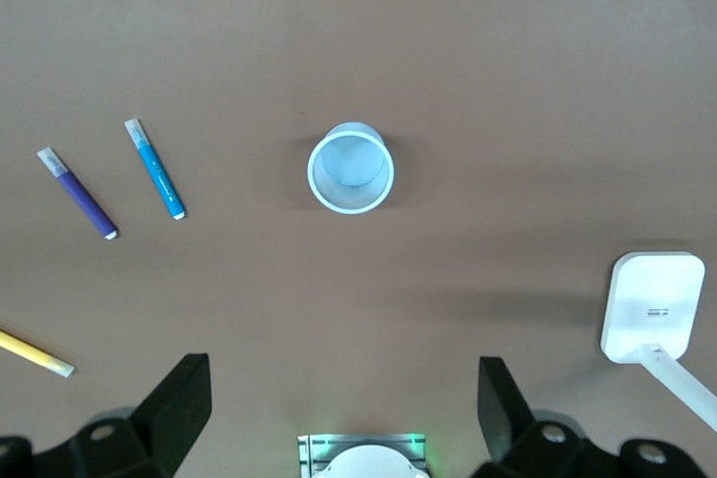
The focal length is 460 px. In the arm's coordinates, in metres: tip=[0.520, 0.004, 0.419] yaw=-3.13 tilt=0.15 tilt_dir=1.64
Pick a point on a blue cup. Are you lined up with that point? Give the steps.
Blue cup: pixel (350, 170)
Where the gripper would land: (364, 160)
Offset right in the image ≈ -0.018 m
Offset up in the image ≈ -0.014 m
Image right, in the arm's axes = (cos(yaw), sin(yaw)) = (cos(-3.13), sin(-3.13)) = (-1.000, -0.012)
Image up, in the arm's axes = (-sin(yaw), cos(yaw)) = (0.012, -1.000)
Move = offset right × image right + offset up × image up = -0.018 × (-1.000, -0.012) + (-0.014) × (0.012, -1.000) = (0.018, 0.014) m
Target = tip + move = (0.520, 0.004) + (0.018, 0.014) = (0.538, 0.018) m
Distance to move = √(0.018² + 0.014²) = 0.023 m
Lined up (within 0.02 m)? 0.023 ≥ 0.02, so no
